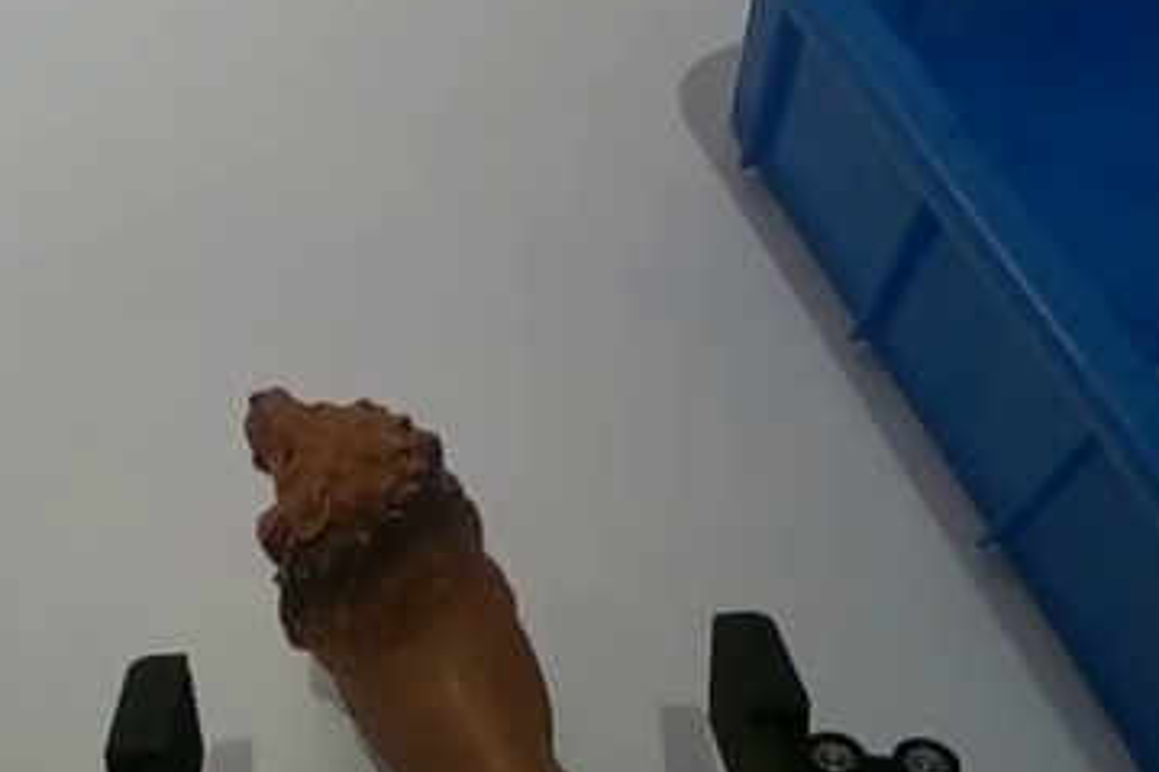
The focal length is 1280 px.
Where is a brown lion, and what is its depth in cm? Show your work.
Location: (395, 599)
Opposite edges: (350, 706), (521, 632)
Apparent span = √((521 - 350)² + (706 - 632)²) = 186 px
Real span ≈ 2.6 cm
Distance from the camera = focal length × real span / apparent span = 1280 × 2.6 / 186 = 17.9 cm
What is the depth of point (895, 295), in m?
0.233
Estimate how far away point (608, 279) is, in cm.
26.4
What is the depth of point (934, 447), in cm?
24.3
